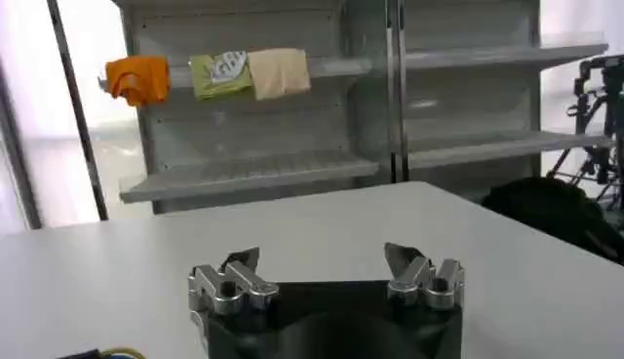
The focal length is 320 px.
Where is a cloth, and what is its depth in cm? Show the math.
Location: (137, 74)
Edge pixels: (107, 82), (168, 79)
Span in the image = √((168 − 107)² + (82 − 79)²) = 61 px
Actual span ≈ 18.9 cm
Depth = focal length × actual span ÷ span in the image = 320 × 18.9 ÷ 61 = 99.1 cm
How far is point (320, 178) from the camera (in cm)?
116.8
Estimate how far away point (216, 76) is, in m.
1.05
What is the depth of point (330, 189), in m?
1.53
